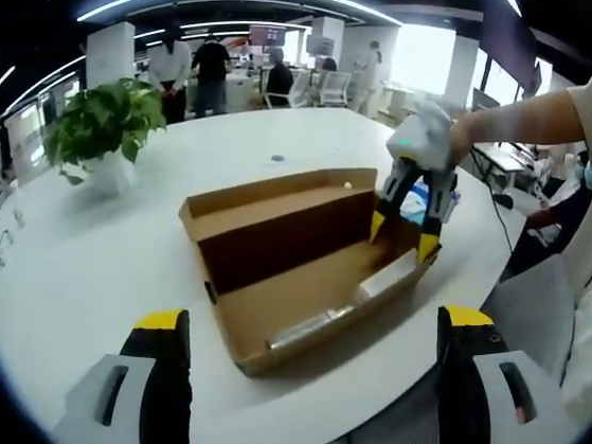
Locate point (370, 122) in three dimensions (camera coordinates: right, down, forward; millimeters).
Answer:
(378, -515, 1033)

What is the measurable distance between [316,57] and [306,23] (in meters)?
3.40

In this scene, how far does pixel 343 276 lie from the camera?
0.33 m

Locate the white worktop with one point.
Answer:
(73, 266)

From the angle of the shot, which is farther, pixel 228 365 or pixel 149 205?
pixel 149 205

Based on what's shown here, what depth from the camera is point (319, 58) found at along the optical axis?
2.95m

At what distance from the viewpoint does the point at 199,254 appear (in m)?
0.23

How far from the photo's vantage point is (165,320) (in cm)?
8.3

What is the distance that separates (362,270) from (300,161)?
0.38 m

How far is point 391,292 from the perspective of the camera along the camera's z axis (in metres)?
0.25

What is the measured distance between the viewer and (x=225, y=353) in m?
0.23

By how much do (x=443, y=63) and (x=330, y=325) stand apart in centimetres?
549.0

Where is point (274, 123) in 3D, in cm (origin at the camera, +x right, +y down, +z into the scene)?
(-9.5, -41.2, 87.7)

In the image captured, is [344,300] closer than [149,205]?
Yes

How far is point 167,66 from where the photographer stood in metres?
1.60

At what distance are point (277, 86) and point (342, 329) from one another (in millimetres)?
2787

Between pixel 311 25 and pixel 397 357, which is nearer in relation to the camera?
pixel 397 357

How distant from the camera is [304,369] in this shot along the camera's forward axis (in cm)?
22.4
